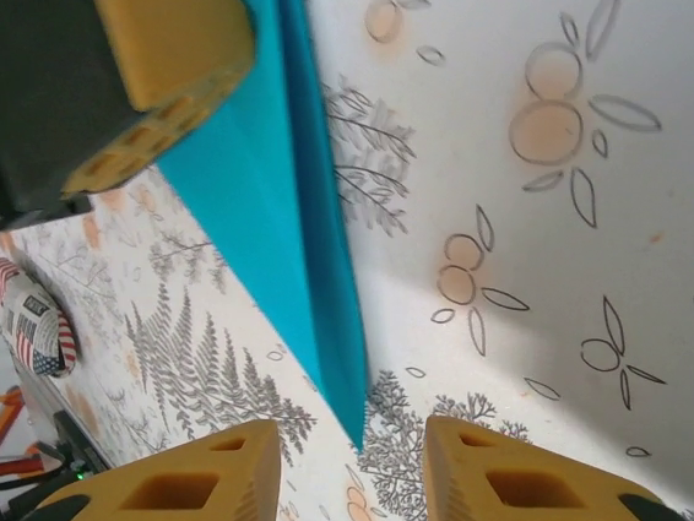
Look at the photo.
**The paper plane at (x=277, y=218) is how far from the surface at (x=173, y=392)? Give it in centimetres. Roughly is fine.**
roughly 15 centimetres

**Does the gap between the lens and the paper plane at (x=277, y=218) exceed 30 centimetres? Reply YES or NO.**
NO

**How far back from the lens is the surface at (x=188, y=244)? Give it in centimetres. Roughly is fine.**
roughly 19 centimetres

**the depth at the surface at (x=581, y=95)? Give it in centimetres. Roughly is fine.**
roughly 8 centimetres

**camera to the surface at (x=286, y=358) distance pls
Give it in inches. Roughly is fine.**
roughly 6 inches

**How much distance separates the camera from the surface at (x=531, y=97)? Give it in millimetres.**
roughly 85 millimetres

